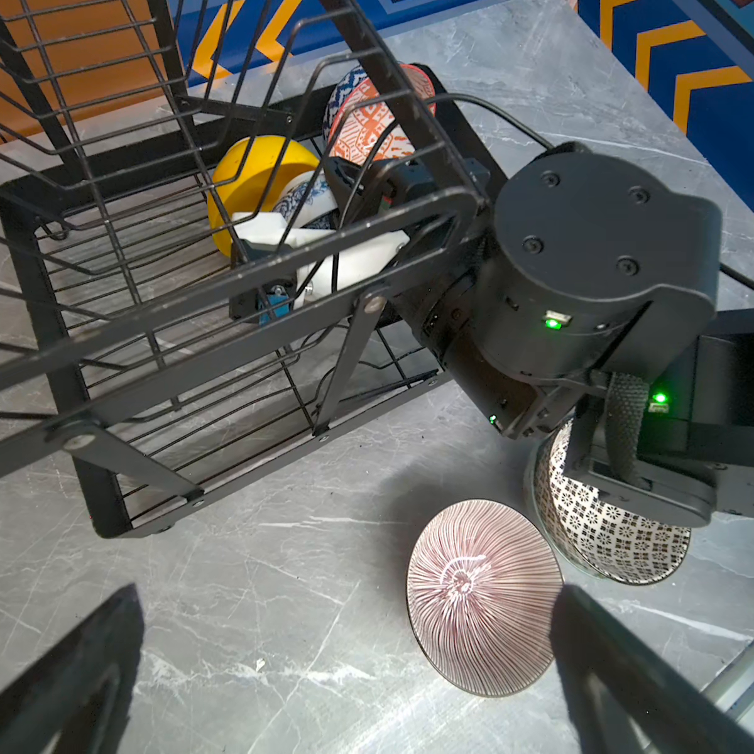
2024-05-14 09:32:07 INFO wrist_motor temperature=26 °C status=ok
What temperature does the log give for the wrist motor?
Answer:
26 °C
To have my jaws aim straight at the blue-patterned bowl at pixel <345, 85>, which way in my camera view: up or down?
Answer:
Up
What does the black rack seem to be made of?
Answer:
Metal wire and bars
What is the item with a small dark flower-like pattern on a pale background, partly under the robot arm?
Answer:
A bowl
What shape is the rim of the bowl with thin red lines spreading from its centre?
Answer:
Its rim is round.
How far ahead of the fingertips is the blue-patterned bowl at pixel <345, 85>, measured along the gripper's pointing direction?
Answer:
Approx. 40.0 cm
